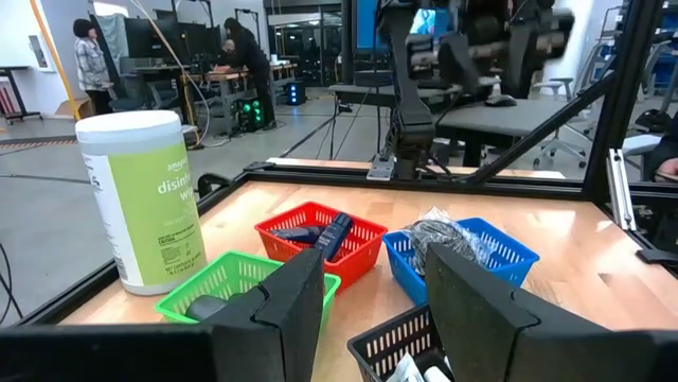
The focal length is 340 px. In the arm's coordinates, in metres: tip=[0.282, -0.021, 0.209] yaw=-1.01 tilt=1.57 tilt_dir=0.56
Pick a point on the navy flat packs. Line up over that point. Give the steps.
Navy flat packs: at (332, 233)
Going straight down, the gripper lands: below the image
Error right in the image: about -0.024 m
Error up in the image: about 0.333 m
Image right, in the arm's axes = (cos(yaw), sin(yaw)) = (cos(-1.01), sin(-1.01)) = (0.532, -0.847)
Image up, in the arm's axes = (-sin(yaw), cos(yaw)) = (0.847, 0.532)
Move = error right * image right + error up * image up = -0.024 * (0.532, -0.847) + 0.333 * (0.847, 0.532) = (0.269, 0.197) m
New position = tip + move = (0.282, -0.021) + (0.269, 0.197) = (0.551, 0.176) m
Length of the move = sqrt(0.269^2 + 0.197^2) = 0.333 m
Lined up to begin with (within 0.02 m)? 0.333 >= 0.02, so no
